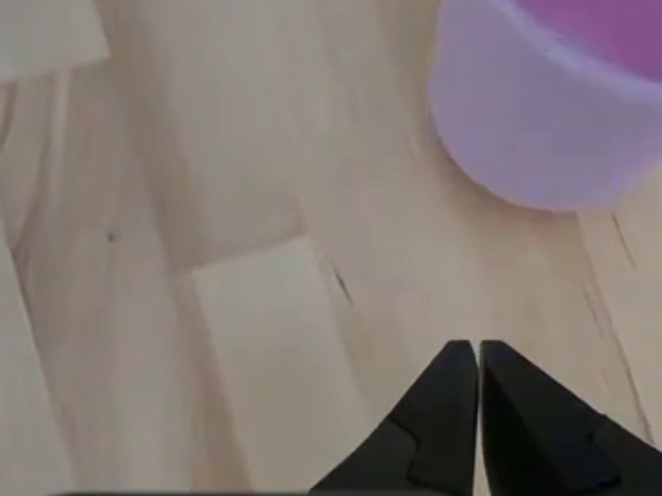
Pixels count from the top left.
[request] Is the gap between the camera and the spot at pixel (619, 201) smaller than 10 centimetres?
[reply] no
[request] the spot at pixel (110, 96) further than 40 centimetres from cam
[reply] no
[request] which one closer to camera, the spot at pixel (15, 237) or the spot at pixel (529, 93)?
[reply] The spot at pixel (529, 93), it seems.
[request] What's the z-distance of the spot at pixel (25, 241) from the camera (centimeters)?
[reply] 21 centimetres or so.
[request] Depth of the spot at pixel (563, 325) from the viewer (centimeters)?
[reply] It's about 21 centimetres away.
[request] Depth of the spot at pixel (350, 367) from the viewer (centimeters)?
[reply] Somewhere near 20 centimetres.
